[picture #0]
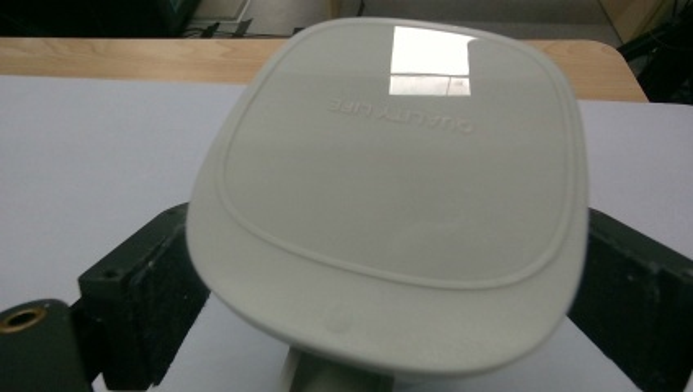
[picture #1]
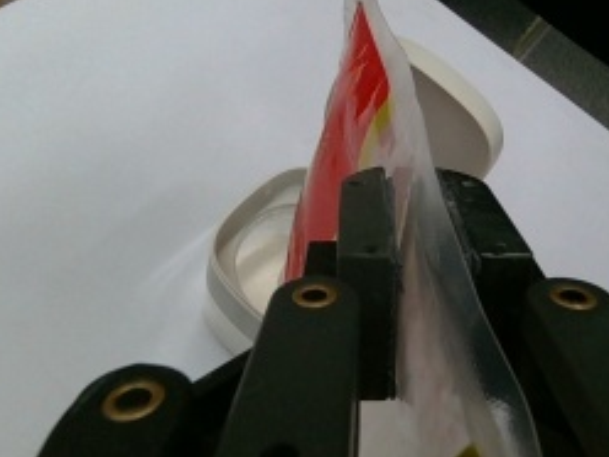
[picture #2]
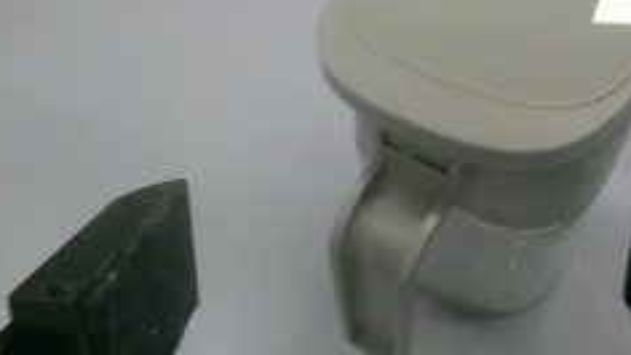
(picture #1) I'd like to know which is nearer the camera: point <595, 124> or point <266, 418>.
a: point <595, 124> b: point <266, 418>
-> b
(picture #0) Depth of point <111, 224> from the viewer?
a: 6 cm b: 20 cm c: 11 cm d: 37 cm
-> b
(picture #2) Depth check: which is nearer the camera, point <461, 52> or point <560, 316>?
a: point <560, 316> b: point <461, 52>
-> b
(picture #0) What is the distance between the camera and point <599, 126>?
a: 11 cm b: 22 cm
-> b
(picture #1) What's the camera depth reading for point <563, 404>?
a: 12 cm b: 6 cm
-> b
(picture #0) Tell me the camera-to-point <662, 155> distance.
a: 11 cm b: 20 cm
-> b
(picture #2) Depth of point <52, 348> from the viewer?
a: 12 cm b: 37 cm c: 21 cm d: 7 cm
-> d
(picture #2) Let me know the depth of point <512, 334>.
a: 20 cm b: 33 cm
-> a
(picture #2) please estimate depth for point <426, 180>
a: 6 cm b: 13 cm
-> b
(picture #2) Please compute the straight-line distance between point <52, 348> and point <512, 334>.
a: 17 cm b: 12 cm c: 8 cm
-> a
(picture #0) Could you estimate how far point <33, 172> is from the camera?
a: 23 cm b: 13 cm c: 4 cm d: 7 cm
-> a
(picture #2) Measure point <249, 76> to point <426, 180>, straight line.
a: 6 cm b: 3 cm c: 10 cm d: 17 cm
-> d
